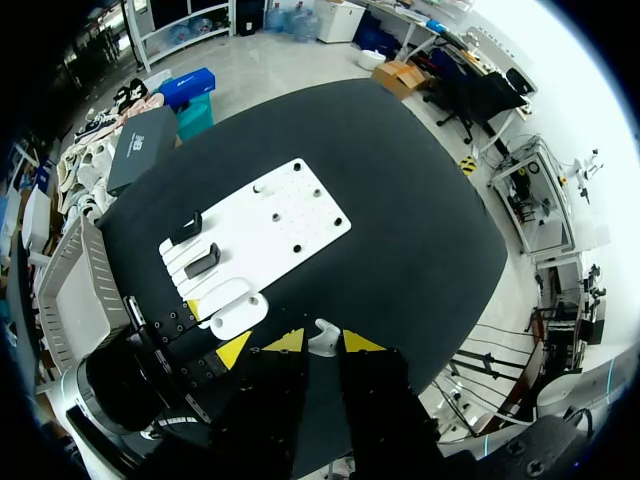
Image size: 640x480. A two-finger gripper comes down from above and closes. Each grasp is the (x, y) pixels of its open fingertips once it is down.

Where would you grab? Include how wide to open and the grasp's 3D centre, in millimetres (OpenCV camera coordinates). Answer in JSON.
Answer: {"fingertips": [[200, 252], [213, 276]], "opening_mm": 43, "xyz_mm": [-178, 20, 284]}

